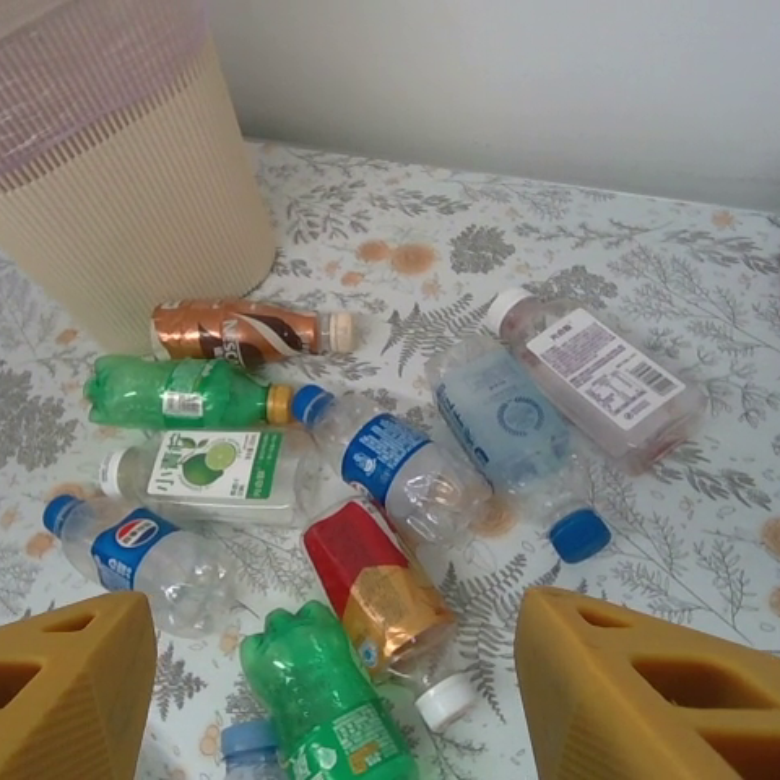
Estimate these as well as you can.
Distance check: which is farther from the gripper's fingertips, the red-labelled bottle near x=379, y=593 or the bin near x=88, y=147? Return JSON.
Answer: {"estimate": "bin"}
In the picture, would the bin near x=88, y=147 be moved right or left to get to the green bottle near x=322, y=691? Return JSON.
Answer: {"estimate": "right"}
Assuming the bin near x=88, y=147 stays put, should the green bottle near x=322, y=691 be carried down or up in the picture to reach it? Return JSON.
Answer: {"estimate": "up"}
